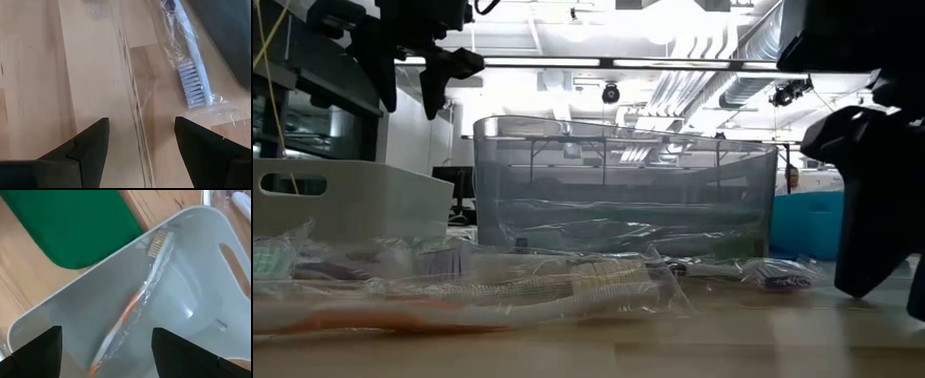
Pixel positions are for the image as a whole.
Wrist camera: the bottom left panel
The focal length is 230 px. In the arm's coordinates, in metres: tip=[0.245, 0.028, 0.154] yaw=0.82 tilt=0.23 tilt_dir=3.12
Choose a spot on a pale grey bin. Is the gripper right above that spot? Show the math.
Pale grey bin: pixel (197, 304)
Where the gripper would land: (123, 292)
Error right in the picture ≈ 0.081 m
Error up in the picture ≈ -0.013 m
Picture right, in the arm's axes = (cos(yaw), sin(yaw)) = (cos(0.82), sin(0.82)) = (0.682, 0.731)
Picture up, in the arm's axes = (-sin(yaw), cos(yaw)) = (-0.731, 0.682)
Move = error right * picture right + error up * picture up = 0.081 * (0.682, 0.731) + (-0.013) * (-0.731, 0.682) = (0.065, 0.050) m
Target = tip + move = (0.245, 0.028) + (0.065, 0.050) = (0.310, 0.078) m
Distance to move = sqrt(0.065^2 + 0.050^2) = 0.082 m
Lined up (within 0.02 m)? 0.082 >= 0.02, so no
